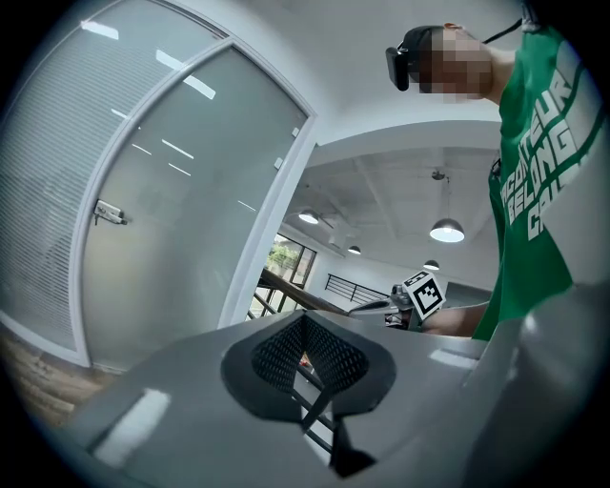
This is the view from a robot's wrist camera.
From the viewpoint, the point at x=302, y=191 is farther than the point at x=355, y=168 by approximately 1.4 m.
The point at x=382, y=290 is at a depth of 5.1 m.
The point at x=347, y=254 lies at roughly 6.5 m from the camera.
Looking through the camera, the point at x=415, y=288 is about 0.2 m away.
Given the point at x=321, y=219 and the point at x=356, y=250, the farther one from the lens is the point at x=356, y=250.
